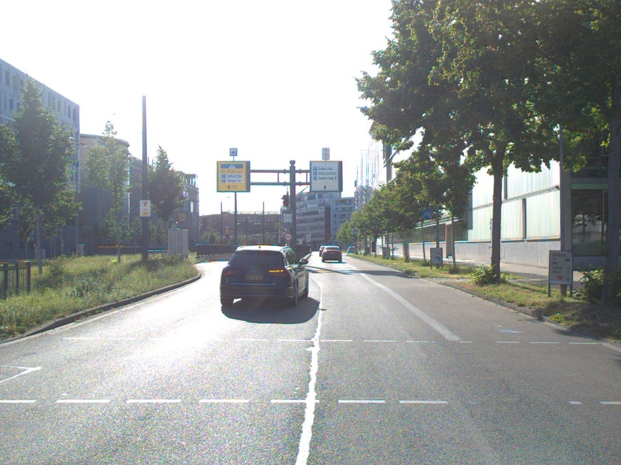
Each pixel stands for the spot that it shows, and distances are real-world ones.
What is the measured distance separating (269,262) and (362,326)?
3.47m

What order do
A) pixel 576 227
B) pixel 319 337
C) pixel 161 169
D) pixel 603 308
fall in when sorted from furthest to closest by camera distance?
pixel 161 169, pixel 576 227, pixel 603 308, pixel 319 337

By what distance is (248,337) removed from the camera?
40.6 ft

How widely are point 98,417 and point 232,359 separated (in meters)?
3.56

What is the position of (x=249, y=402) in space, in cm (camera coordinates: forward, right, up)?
(751, -62, -166)

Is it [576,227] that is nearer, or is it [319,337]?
[319,337]

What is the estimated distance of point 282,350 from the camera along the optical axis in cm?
1093

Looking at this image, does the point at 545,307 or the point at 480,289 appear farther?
the point at 480,289

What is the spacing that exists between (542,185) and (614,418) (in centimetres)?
3180

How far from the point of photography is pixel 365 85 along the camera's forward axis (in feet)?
79.1

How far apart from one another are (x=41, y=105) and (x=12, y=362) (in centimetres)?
1863

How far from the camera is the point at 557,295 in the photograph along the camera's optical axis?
19.5 meters

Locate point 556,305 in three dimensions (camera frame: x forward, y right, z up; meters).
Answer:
(16.42, 5.66, -1.60)

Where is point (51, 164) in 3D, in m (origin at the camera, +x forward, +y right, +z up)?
(26.07, -8.97, 2.23)

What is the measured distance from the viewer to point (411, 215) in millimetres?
45993

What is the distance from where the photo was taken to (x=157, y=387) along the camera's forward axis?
26.9 feet

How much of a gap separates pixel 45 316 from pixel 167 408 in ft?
26.6

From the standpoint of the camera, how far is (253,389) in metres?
8.04

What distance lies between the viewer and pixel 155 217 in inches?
1821

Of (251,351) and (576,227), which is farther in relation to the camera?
(576,227)

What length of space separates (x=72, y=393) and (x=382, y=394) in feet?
10.7

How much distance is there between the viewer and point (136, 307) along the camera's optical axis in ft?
59.5

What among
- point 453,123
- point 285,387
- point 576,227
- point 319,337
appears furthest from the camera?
point 576,227
